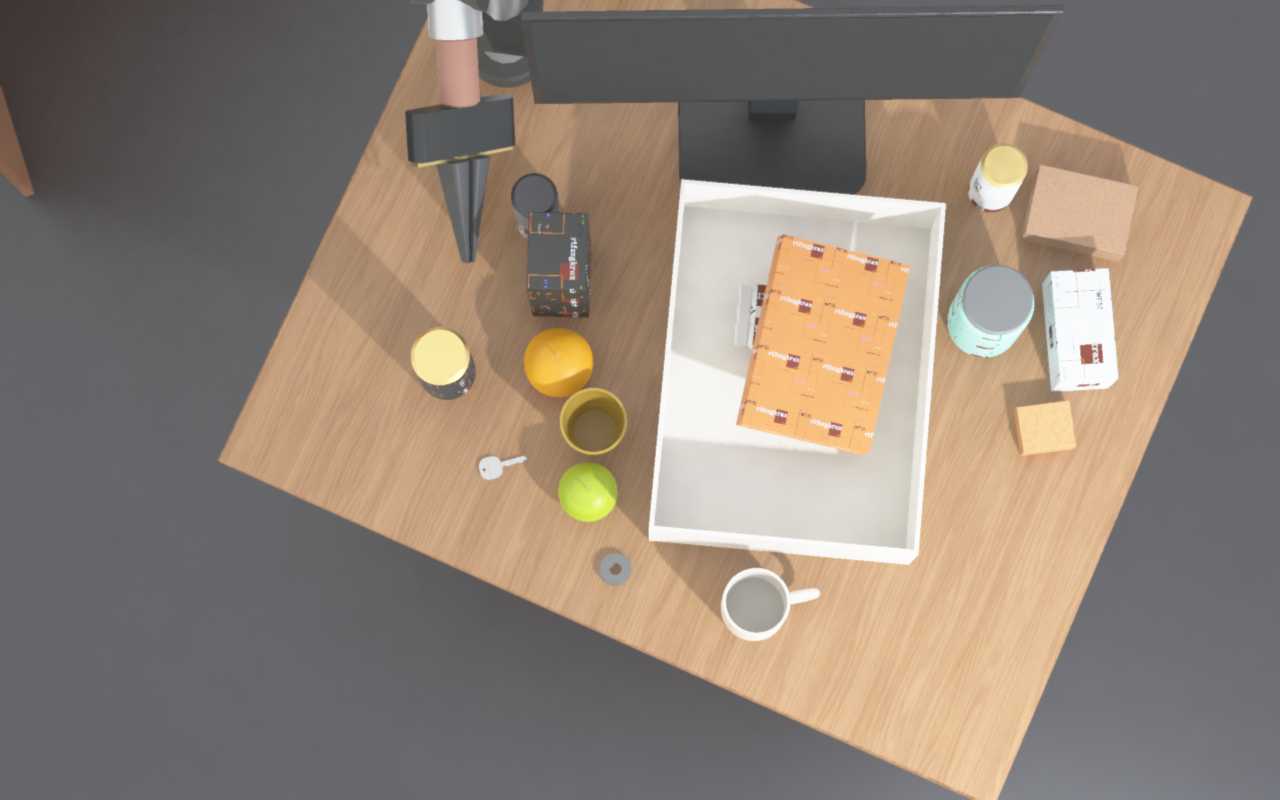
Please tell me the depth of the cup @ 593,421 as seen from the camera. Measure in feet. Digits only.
10.7
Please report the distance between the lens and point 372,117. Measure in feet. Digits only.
13.8
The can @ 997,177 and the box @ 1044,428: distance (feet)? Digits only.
1.0
